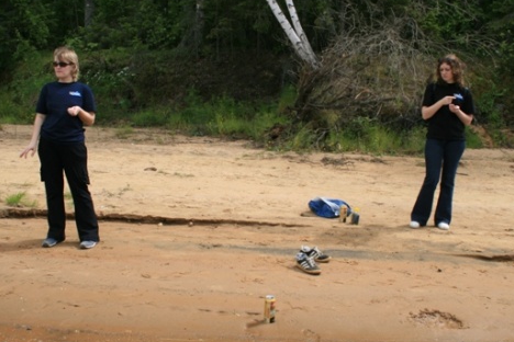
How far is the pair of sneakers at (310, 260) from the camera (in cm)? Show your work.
Endpoints: (296, 254), (321, 272)
Physical span ≈ 26.6 cm
Apparent span = √((321 − 296)² + (272 − 254)²) = 31 px
Focal length ≈ 670 px
Distance = focal length × physical span / apparent span = 670 × 26.6 / 31 = 574.9 cm
